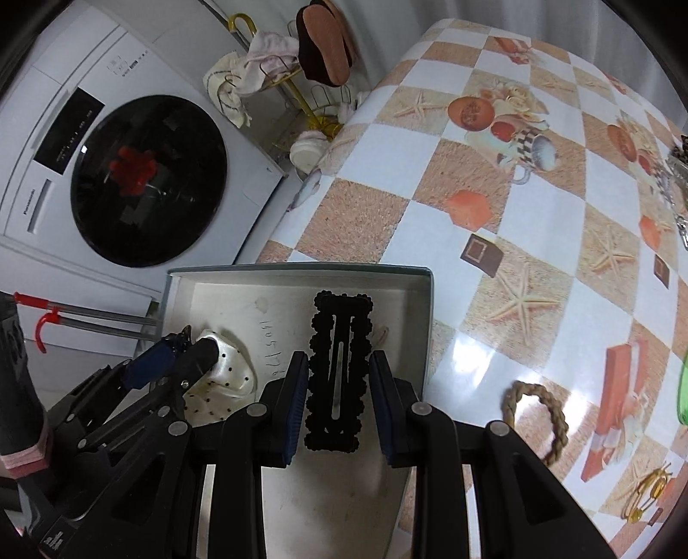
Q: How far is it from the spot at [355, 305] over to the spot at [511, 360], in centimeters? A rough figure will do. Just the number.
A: 10
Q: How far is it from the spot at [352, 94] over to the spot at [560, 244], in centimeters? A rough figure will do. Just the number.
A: 83
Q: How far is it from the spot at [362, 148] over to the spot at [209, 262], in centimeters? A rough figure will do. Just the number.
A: 79
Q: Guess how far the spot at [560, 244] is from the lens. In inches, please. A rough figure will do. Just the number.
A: 5
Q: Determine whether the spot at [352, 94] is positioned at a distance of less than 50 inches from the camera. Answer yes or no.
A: Yes
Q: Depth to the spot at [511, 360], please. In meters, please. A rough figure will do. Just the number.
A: 0.13
